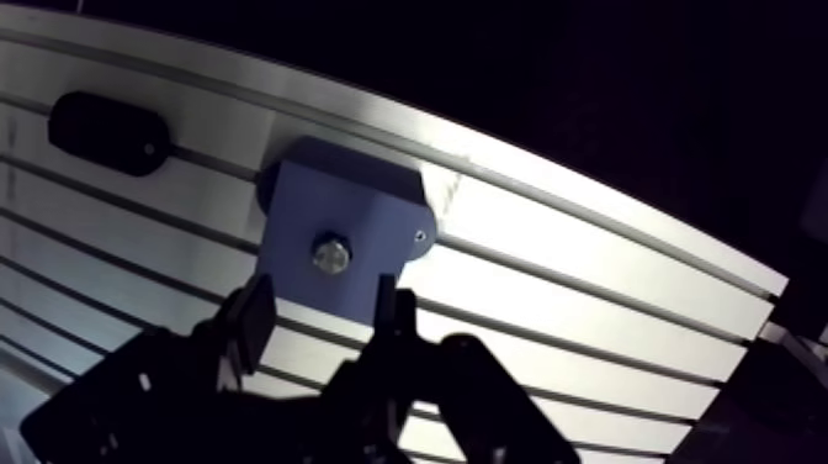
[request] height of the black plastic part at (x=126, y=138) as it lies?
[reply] about 1.9 centimeters
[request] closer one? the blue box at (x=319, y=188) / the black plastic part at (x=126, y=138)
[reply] the blue box
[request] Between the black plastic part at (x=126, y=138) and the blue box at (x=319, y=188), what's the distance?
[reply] about 15.6 centimeters
